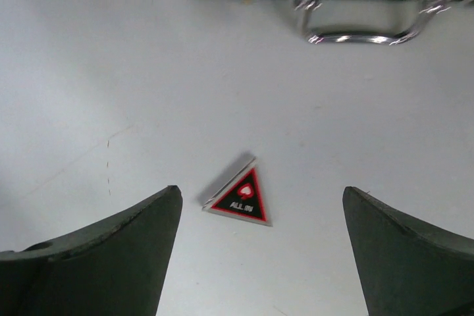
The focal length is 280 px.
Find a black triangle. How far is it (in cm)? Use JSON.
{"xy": [239, 202], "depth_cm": 27.0}
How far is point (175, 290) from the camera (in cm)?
29.0
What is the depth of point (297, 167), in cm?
27.5
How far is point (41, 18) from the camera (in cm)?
22.3
